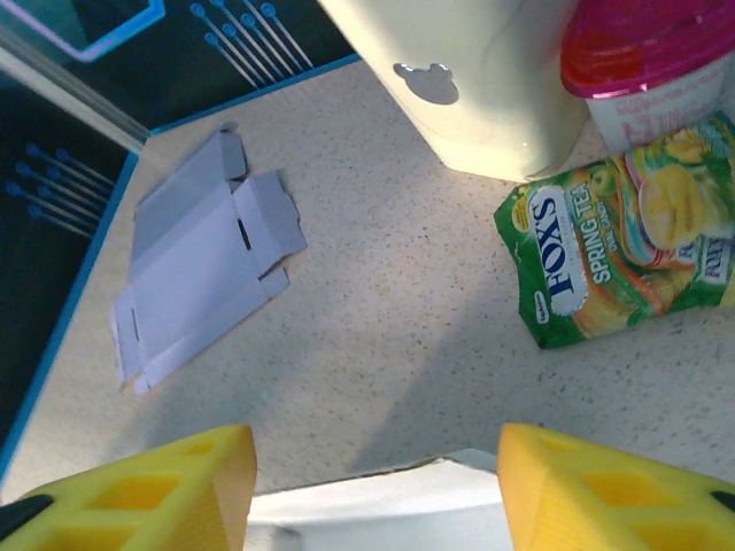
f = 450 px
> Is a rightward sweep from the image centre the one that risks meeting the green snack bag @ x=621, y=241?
yes
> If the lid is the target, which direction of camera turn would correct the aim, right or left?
right
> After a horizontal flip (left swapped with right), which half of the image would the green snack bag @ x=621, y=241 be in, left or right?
left
